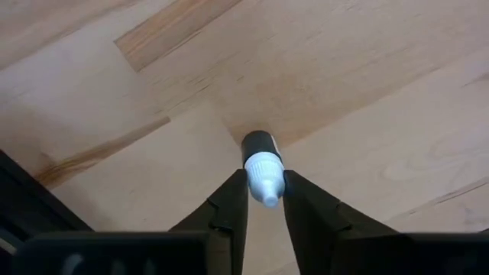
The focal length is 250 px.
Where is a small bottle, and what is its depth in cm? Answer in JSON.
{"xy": [262, 159], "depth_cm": 10.3}
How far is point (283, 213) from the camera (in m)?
0.157
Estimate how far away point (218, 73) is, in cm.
11.6
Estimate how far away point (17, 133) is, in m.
0.119
